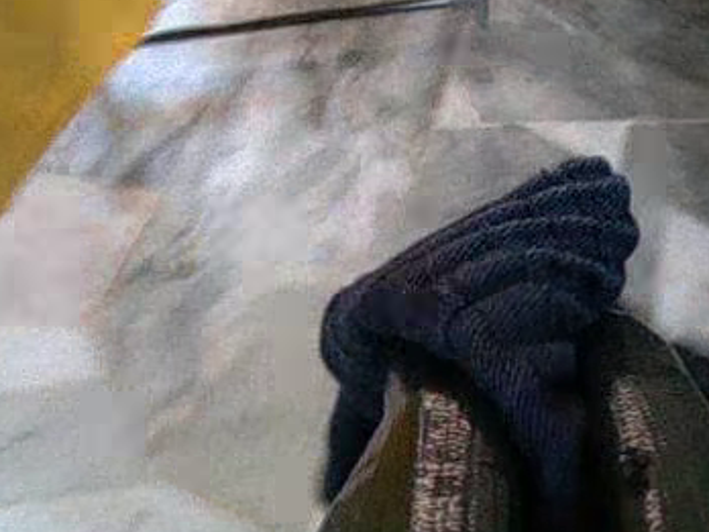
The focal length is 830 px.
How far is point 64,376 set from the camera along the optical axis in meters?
0.90

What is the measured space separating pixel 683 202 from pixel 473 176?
25.5 cm

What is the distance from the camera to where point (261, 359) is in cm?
88.0

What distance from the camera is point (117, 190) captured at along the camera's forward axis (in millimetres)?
1055

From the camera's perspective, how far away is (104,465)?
0.83 meters

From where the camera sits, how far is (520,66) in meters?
1.12

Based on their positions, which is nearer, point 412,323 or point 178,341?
point 412,323

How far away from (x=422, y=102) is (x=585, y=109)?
0.708 feet

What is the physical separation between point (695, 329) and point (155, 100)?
757 mm

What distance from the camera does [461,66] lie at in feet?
3.72

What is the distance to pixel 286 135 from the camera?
1082mm

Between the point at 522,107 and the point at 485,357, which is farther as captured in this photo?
the point at 522,107

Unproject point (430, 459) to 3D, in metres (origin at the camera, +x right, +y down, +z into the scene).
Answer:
(0.006, 0.015, 0.063)

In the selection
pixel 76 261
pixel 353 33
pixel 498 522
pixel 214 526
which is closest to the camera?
pixel 498 522

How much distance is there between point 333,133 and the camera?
1075 mm

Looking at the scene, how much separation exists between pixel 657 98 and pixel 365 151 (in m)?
0.39

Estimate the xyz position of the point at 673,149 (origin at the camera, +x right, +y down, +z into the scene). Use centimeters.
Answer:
(40.0, -14.7, 99.0)

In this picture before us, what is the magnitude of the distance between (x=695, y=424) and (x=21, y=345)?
0.95 meters

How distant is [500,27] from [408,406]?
1.19m

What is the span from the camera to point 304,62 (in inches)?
46.18

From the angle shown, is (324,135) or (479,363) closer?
(479,363)

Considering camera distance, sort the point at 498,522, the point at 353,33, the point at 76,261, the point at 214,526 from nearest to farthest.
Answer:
the point at 498,522
the point at 214,526
the point at 76,261
the point at 353,33

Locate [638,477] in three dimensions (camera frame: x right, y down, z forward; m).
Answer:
(0.022, 0.016, 0.060)
